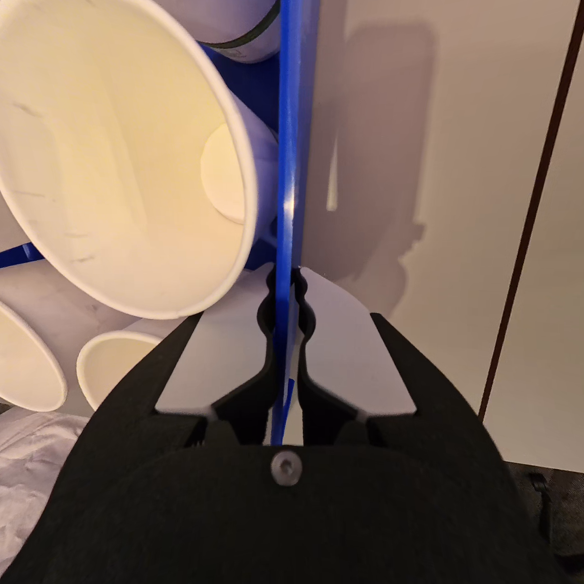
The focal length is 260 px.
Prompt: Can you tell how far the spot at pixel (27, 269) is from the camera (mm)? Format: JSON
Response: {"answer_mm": 158}

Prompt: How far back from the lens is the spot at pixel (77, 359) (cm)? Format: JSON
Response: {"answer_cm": 13.6}

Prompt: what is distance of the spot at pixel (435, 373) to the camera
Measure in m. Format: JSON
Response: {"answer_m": 0.073}

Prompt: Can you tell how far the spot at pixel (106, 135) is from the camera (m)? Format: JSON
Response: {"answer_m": 0.092}

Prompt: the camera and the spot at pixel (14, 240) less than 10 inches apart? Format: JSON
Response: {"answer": true}

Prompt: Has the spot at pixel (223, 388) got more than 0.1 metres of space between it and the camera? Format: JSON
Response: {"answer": false}

